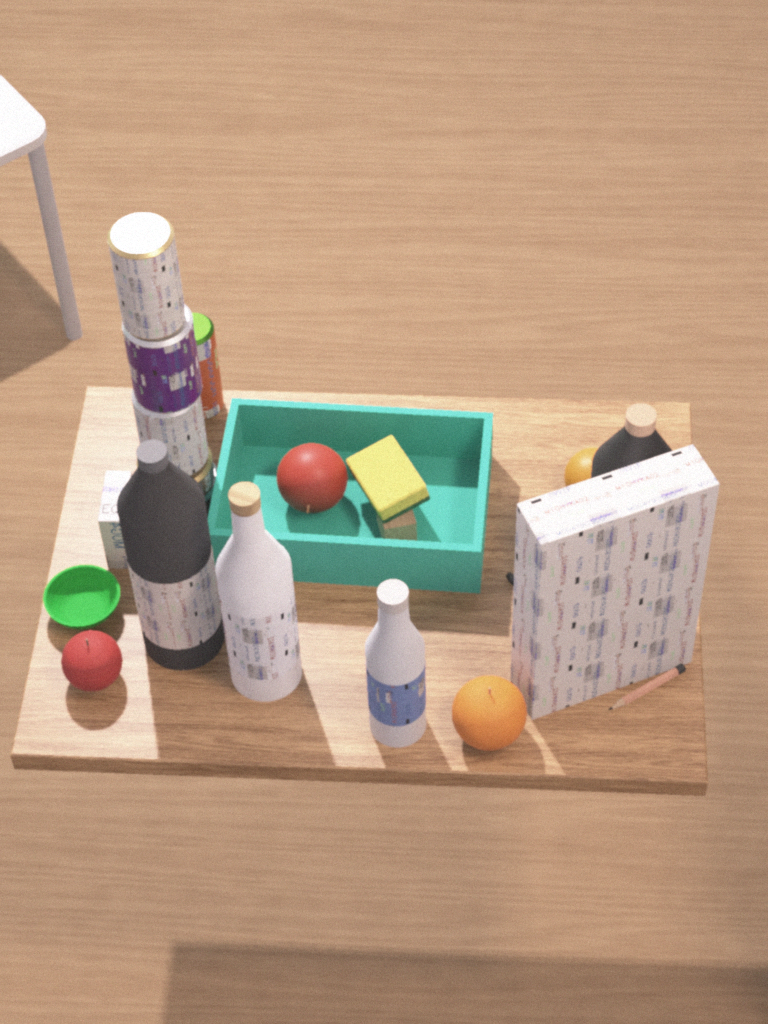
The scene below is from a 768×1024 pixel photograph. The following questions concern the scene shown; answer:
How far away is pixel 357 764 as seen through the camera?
2.101 m

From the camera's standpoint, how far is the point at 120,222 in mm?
2023

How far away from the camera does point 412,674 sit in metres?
2.018

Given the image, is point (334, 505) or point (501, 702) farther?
point (334, 505)

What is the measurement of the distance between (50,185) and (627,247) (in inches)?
40.72

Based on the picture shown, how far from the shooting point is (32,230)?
12.062 ft

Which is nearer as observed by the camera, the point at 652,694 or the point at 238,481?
the point at 652,694

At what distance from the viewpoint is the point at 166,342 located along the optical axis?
2088 millimetres

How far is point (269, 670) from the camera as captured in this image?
2.110 metres

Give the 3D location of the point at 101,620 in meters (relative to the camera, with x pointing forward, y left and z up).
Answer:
(2.193, 0.305, -0.117)

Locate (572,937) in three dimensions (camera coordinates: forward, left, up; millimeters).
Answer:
(2768, -257, -580)

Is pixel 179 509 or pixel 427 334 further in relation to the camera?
pixel 427 334

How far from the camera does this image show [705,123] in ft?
12.503

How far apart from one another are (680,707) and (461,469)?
397 mm

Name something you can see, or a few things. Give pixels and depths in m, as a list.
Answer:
- can [165,369]: 2.114 m

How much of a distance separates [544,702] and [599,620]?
0.419 ft

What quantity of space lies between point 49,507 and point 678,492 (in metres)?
1.567

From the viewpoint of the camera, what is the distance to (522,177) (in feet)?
12.239
